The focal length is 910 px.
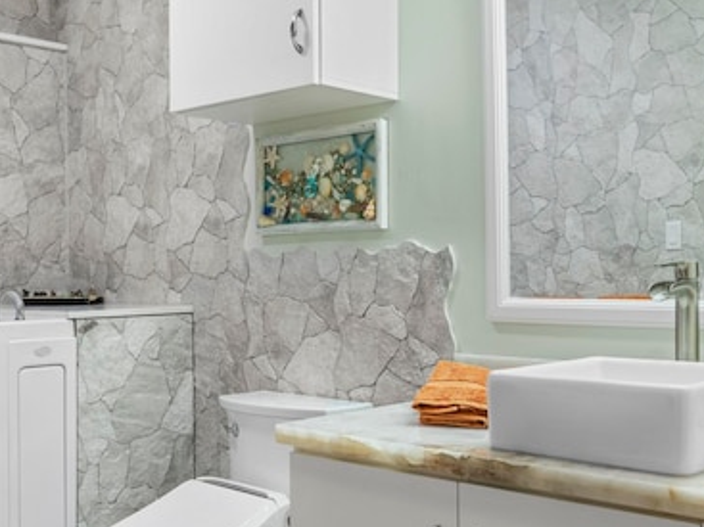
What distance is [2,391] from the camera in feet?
8.71

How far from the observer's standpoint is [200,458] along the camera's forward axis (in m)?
3.00

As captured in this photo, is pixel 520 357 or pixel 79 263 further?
pixel 79 263

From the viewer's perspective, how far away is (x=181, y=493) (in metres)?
2.41

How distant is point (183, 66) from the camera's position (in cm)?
252

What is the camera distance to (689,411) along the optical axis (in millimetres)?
1287

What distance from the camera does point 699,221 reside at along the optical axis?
5.87 ft

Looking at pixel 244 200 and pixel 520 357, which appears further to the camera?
pixel 244 200

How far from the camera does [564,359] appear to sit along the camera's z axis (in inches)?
78.6

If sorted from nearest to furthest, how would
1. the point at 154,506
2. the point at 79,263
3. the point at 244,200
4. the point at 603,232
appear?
the point at 603,232
the point at 154,506
the point at 244,200
the point at 79,263

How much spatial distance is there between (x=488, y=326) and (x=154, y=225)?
146 centimetres

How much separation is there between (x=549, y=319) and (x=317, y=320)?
785mm

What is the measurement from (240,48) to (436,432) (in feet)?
3.77

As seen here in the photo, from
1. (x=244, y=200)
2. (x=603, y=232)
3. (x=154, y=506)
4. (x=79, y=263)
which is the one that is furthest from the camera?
(x=79, y=263)

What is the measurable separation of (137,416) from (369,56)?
136 centimetres

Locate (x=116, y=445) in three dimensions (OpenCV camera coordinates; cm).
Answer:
(-72, 56, 285)

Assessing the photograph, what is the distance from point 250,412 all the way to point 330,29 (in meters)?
1.04

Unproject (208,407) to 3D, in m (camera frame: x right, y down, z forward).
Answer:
(-0.46, 0.46, 2.96)

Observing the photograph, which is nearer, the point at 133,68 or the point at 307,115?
the point at 307,115

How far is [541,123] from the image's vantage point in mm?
2058

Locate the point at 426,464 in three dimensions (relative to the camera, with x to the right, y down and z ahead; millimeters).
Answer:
(129, 344, 1540)

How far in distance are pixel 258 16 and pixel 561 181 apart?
872 millimetres

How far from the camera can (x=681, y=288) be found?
1703 mm
